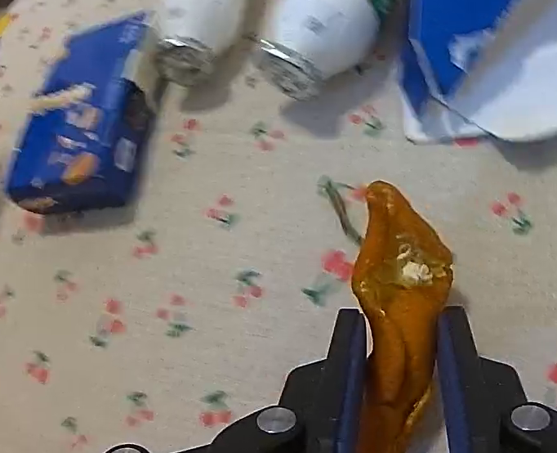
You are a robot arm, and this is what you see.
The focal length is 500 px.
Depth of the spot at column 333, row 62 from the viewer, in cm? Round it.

17 cm.

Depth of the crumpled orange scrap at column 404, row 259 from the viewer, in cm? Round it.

12 cm.

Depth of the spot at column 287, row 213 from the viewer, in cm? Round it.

17 cm.

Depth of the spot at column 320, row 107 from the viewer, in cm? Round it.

19 cm.

